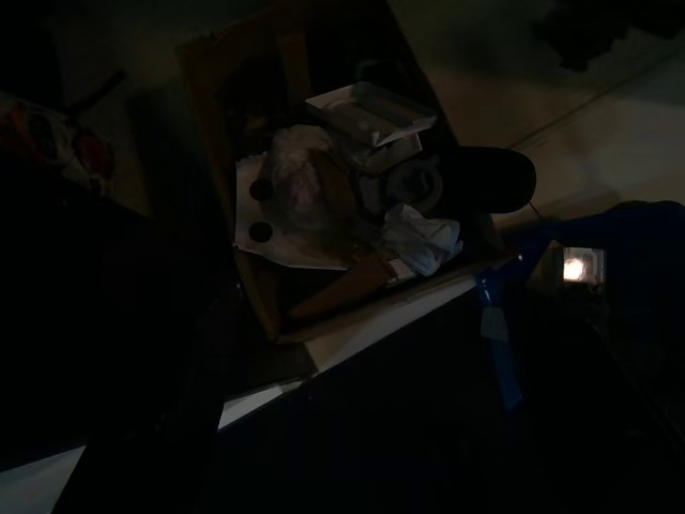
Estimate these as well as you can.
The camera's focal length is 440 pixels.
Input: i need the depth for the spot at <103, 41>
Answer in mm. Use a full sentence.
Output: The depth of the spot at <103, 41> is 809 mm.
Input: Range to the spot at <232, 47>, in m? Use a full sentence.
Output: Looking through the camera, the spot at <232, 47> is about 0.589 m away.
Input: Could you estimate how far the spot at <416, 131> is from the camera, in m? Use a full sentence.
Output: The spot at <416, 131> is at a depth of 0.512 m.
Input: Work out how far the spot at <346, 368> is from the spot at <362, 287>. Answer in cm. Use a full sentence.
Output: The estimated distance from the spot at <362, 287> to the spot at <346, 368> is 19.9 cm.
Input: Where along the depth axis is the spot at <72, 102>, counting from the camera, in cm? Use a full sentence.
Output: The distance between the lens and the spot at <72, 102> is 79.7 cm.
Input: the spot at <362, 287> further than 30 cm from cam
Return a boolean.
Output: True
